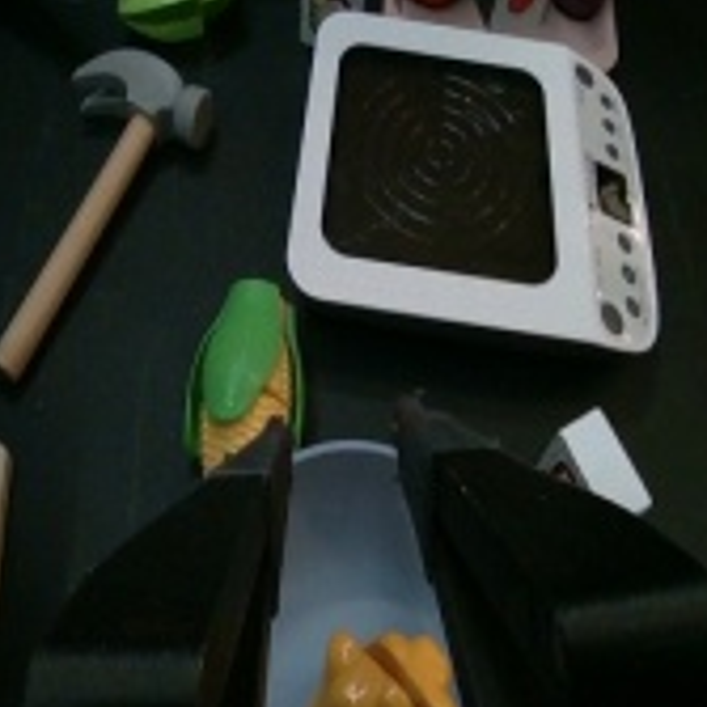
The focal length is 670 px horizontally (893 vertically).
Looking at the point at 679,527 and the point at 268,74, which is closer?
the point at 679,527

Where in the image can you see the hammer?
(95, 192)

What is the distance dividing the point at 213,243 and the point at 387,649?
7.31 inches

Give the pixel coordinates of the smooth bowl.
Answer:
(361, 620)

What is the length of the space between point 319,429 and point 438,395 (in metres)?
0.056

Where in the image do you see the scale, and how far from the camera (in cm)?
(476, 179), 31.3 cm

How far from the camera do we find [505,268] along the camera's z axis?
0.966 ft

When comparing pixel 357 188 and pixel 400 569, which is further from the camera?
pixel 357 188

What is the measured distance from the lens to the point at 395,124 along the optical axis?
0.322m

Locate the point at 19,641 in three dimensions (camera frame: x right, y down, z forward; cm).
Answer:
(-13.1, 8.5, 25.6)

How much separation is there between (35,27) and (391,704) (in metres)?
0.351

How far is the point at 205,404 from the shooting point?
0.262 meters

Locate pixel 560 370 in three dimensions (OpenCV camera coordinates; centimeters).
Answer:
(9.8, 0.6, 31.7)

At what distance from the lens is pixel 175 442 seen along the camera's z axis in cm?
29.1

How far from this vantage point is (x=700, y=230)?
13.97 inches

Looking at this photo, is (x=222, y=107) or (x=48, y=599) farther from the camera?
(x=222, y=107)

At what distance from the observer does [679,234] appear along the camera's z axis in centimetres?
35.3

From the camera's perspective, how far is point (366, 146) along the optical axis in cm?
31.5

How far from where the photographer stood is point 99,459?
0.936ft
